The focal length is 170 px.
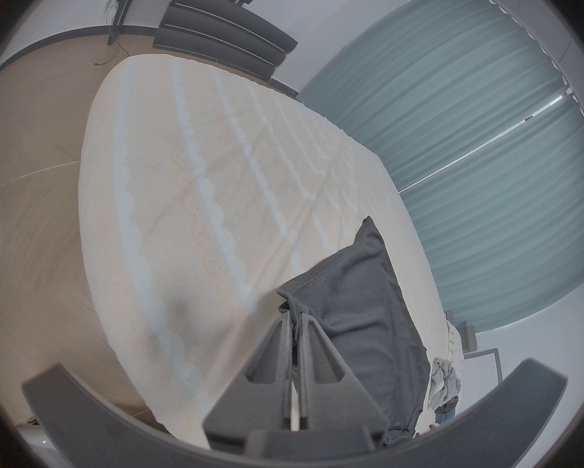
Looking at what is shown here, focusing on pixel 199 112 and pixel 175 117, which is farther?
pixel 199 112

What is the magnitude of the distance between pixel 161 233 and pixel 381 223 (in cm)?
51.3

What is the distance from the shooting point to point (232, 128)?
207mm

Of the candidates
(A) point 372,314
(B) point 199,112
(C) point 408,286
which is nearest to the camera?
(B) point 199,112

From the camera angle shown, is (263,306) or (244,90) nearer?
(263,306)

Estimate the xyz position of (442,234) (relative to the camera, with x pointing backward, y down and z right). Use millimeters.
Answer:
(-1179, 14, 1314)

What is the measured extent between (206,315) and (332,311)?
0.455ft

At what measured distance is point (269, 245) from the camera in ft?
0.590

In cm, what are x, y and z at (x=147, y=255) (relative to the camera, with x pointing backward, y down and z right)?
(-10.3, 1.7, -10.8)

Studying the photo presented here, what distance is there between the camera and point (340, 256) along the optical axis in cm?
24.4

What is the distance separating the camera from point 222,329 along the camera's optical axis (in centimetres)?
12.0

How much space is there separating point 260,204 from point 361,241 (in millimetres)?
206

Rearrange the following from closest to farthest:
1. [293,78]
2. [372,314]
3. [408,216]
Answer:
[372,314]
[408,216]
[293,78]

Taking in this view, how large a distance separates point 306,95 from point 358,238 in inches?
85.44

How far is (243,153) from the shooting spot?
0.204 meters

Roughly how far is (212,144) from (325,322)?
24.4cm

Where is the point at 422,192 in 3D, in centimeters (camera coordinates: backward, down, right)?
(-121.8, -35.7, 113.5)

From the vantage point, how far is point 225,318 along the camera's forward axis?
0.409ft

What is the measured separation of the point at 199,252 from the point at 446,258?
181.1cm

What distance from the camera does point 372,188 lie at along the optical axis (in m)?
0.558

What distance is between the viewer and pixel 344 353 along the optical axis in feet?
0.564

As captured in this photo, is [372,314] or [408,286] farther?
[408,286]

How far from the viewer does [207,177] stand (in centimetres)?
15.9
